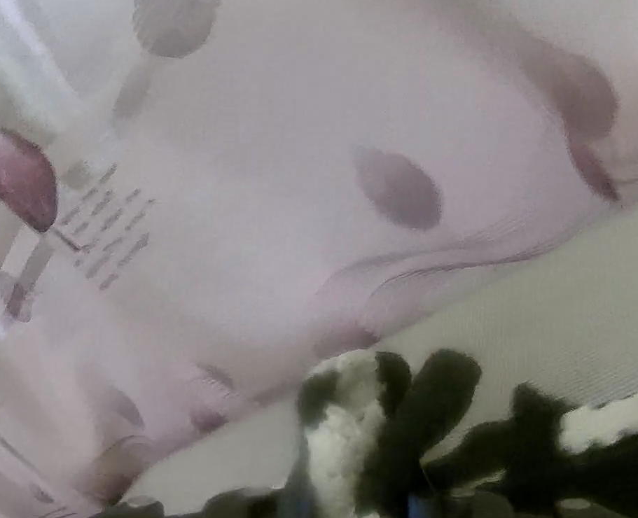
[request] Estimate the distance between the camera and the spot at pixel (x=289, y=159).
[reply] 403 mm
[request] Check which of the spot at pixel (x=314, y=236) and the spot at pixel (x=314, y=53) is farther from the camera.
[reply] the spot at pixel (x=314, y=236)
[request] closer to camera: the spot at pixel (x=422, y=39) or the spot at pixel (x=275, y=108)?
[reply] the spot at pixel (x=422, y=39)
[request] Estimate the distance between the camera and the spot at pixel (x=241, y=64).
[reply] 372 mm
[request] Less than 200 mm between the lens and the spot at pixel (x=207, y=105)? (Y/N)
[reply] N
